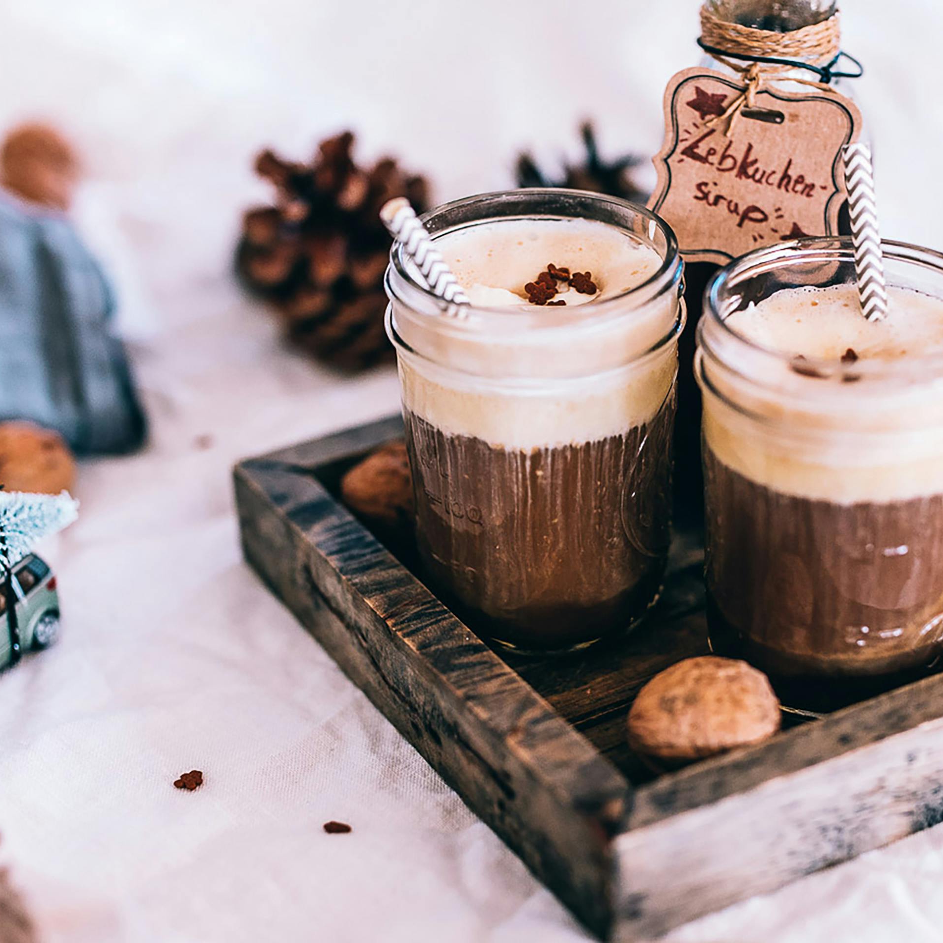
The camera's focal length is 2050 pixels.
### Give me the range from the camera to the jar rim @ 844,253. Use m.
about 0.512 meters

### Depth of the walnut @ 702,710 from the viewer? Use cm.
about 47.0 centimeters

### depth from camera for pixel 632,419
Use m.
about 0.508 meters

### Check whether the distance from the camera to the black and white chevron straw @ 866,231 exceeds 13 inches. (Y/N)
Y

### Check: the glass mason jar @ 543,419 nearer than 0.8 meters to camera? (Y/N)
Y

